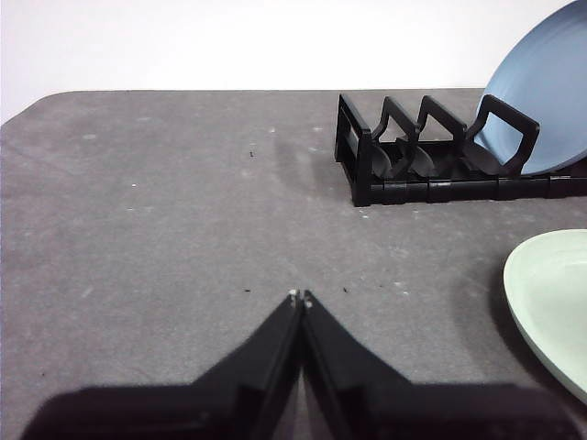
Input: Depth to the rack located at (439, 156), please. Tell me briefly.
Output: In this image, the depth of the rack located at (439, 156) is roughly 502 mm.
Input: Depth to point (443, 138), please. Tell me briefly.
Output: In this image, the depth of point (443, 138) is roughly 570 mm.
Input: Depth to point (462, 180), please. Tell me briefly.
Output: In this image, the depth of point (462, 180) is roughly 426 mm.
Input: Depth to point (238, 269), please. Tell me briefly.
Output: In this image, the depth of point (238, 269) is roughly 327 mm.
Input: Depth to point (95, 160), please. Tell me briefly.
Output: In this image, the depth of point (95, 160) is roughly 485 mm.
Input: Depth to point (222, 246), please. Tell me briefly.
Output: In this image, the depth of point (222, 246) is roughly 354 mm.
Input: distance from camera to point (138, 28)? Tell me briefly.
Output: Point (138, 28) sits 691 mm from the camera.
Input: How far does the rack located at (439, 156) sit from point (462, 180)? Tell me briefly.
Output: The 3D distance between point (462, 180) and the rack located at (439, 156) comes to 84 mm.
